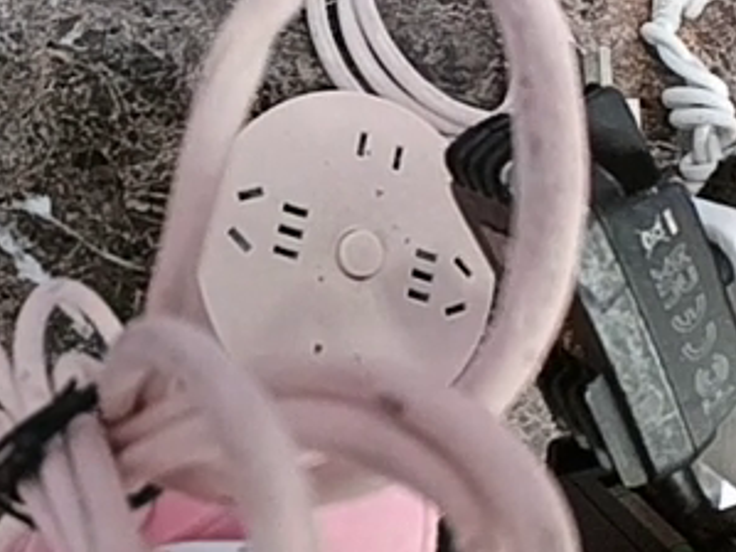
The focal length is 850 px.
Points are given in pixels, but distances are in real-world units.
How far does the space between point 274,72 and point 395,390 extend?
214 mm

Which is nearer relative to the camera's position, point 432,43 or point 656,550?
point 656,550

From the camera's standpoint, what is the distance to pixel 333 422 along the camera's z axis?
0.079 meters

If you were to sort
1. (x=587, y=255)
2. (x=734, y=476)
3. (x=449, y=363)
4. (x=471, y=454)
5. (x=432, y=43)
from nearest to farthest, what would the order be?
(x=471, y=454) → (x=587, y=255) → (x=734, y=476) → (x=449, y=363) → (x=432, y=43)

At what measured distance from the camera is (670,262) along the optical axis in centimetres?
10.7

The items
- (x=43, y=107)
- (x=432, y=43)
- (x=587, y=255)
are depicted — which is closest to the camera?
(x=587, y=255)

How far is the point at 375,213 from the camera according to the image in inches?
10.02

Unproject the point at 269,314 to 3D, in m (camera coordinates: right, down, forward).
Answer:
(-0.028, 0.011, 0.235)

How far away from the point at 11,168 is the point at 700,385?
19.8 cm

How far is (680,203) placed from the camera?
105 millimetres

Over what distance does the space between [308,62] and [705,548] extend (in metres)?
0.202

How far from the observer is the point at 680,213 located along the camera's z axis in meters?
0.106

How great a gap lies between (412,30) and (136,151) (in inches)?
4.52

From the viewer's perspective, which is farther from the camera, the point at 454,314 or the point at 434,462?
the point at 454,314

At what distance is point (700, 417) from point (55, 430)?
0.284 ft

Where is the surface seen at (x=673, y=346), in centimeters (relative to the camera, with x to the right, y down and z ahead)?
(4.2, 0.9, 11.0)

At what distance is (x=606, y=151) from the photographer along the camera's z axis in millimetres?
109

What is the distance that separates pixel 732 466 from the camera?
0.137m

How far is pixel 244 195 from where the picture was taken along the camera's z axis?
0.235 m

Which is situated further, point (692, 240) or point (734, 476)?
point (734, 476)

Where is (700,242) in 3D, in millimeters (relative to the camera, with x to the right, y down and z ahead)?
(45, -4, 107)

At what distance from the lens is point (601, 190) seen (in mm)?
104

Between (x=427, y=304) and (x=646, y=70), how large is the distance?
0.180 meters
